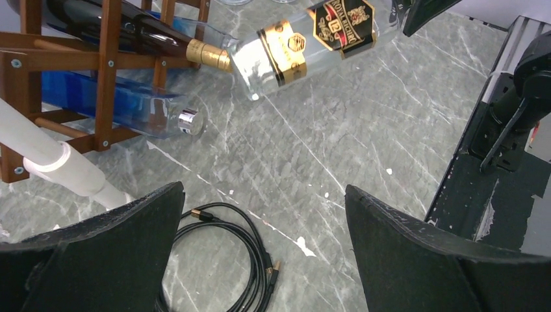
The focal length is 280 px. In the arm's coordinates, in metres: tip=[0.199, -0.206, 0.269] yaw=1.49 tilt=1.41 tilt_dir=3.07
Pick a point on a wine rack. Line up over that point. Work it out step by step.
Wine rack: at (35, 53)
Spot straight below the gripper: (276, 266)
Error right in the picture ≈ -0.228 m
Error up in the picture ≈ 0.158 m
Picture right, in the arm's axes = (cos(yaw), sin(yaw)) = (cos(1.49), sin(1.49)) = (0.081, 0.997)
Picture up, in the arm's axes = (-sin(yaw), cos(yaw)) = (-0.997, 0.081)
Move = error right × picture right + error up × picture up = -0.228 × (0.081, 0.997) + 0.158 × (-0.997, 0.081) = (-0.176, -0.215) m
Goal = tip + move = (0.199, -0.206) + (-0.176, -0.215) = (0.023, -0.421) m
Distance to move = √((-0.176)² + (-0.215)²) = 0.278 m
Lined up already (within 0.02 m)? 0.278 ≥ 0.02, so no
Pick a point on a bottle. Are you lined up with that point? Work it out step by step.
Bottle: at (299, 47)
Spot straight below the gripper: (276, 266)
Error right in the picture ≈ 0.029 m
Error up in the picture ≈ 0.199 m
Picture right, in the arm's axes = (cos(yaw), sin(yaw)) = (cos(1.49), sin(1.49)) = (0.081, 0.997)
Picture up, in the arm's axes = (-sin(yaw), cos(yaw)) = (-0.997, 0.081)
Move = error right × picture right + error up × picture up = 0.029 × (0.081, 0.997) + 0.199 × (-0.997, 0.081) = (-0.196, 0.045) m
Goal = tip + move = (0.199, -0.206) + (-0.196, 0.045) = (0.003, -0.161) m
Distance to move = √((-0.196)² + 0.045²) = 0.201 m
Lined up (within 0.02 m)? 0.201 ≥ 0.02, so no
